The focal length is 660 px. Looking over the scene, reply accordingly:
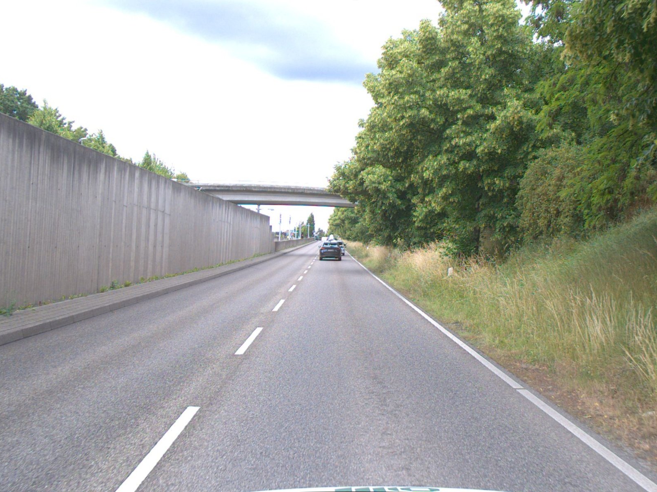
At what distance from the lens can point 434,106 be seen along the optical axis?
19.9 metres

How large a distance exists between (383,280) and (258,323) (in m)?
15.2

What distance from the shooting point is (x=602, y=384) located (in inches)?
285

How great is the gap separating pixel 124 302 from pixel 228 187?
50061 mm

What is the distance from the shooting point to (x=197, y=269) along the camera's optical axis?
28509 mm

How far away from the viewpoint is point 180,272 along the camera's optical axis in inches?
1005

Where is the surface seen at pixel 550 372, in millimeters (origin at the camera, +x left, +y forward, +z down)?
(-2780, 8208, 1506)

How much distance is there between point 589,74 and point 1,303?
1052 centimetres

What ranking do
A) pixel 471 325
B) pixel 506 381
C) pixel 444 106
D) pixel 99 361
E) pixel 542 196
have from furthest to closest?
1. pixel 444 106
2. pixel 542 196
3. pixel 471 325
4. pixel 99 361
5. pixel 506 381

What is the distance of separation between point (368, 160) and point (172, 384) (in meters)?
15.3

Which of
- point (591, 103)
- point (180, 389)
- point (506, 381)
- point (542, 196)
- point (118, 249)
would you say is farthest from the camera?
point (118, 249)

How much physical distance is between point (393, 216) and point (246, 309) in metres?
18.6

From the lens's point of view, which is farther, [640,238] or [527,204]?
[527,204]

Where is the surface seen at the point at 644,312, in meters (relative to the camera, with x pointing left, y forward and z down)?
(-3.92, 8.10, 0.79)

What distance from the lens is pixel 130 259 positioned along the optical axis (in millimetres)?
19130

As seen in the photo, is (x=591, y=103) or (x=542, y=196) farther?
(x=542, y=196)

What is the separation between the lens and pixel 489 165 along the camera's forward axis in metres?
19.2

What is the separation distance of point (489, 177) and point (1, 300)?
13136mm

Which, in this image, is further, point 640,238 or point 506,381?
point 640,238

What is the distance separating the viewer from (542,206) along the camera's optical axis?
660 inches

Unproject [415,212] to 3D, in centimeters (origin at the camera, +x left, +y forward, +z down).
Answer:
(-433, 3284, -161)

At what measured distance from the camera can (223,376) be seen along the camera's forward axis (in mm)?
7722

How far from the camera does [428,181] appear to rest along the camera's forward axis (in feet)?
71.1
